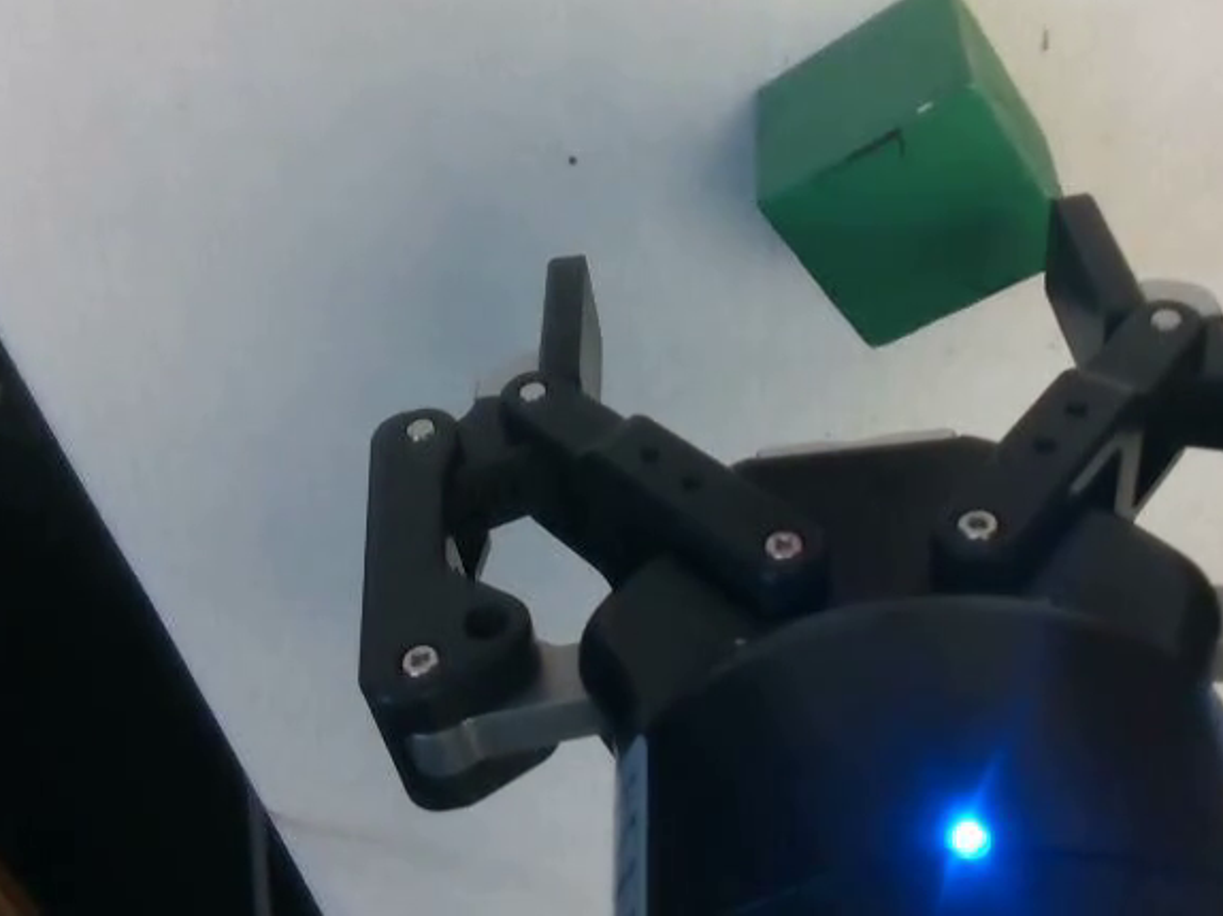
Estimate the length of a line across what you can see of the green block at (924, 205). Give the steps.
Actual span ~ 6.7 cm
Endpoints: (827, 48), (980, 296)
Span in the image = sqrt((980 - 827)**2 + (296 - 48)**2) = 291 px
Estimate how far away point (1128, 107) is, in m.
0.303
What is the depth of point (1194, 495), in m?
0.383
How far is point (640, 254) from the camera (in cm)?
34.3
